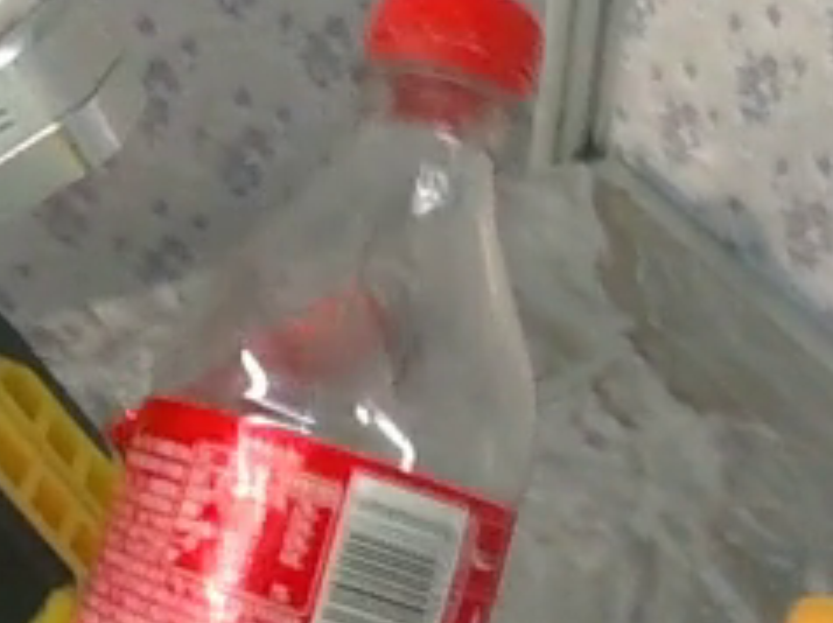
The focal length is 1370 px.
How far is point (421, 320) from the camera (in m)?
0.21
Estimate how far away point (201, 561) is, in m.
0.19
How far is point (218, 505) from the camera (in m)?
0.20
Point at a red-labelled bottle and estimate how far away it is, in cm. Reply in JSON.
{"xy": [285, 614], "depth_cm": 18.9}
